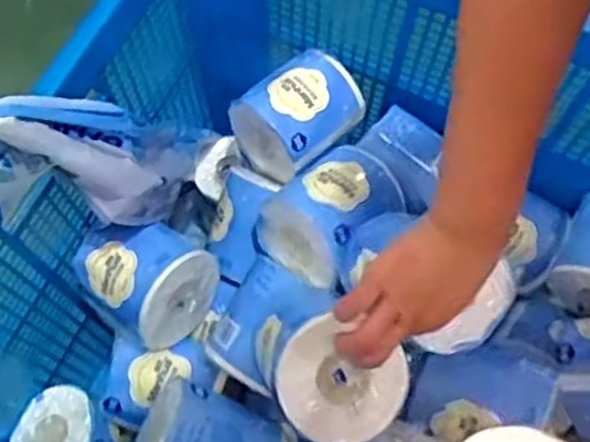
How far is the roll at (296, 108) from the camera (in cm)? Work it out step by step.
Opposite edges: (243, 154), (351, 75)
True span ≈ 14.3 cm
Apparent span = sqrt((351 - 243)^2 + (154 - 75)^2) = 134 px
Focal length ≈ 730 px
Distance = focal length * true span / apparent span = 730 * 14.3 / 134 = 77.9 cm
